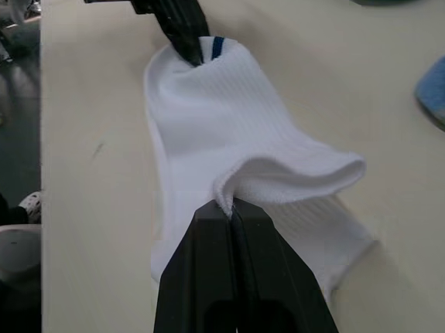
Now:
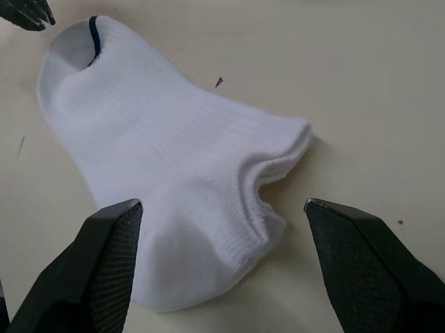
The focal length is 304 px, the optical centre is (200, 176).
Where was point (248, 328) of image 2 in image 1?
out of view
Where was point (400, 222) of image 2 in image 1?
out of view
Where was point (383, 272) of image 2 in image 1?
on the gripper
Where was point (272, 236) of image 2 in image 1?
out of view
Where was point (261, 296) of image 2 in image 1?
out of view
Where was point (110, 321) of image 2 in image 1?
on the gripper
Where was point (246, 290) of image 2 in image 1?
out of view
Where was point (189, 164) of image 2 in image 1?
hidden
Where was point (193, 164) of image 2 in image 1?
hidden
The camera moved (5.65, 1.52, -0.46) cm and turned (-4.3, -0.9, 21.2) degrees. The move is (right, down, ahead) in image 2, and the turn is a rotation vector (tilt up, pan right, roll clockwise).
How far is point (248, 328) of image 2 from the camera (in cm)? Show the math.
Match in image 1: out of view, so can't triangulate
Depth by eye: about 10.4 cm
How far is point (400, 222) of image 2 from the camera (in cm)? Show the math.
Match in image 1: out of view, so can't triangulate
Depth by eye: about 10.0 cm
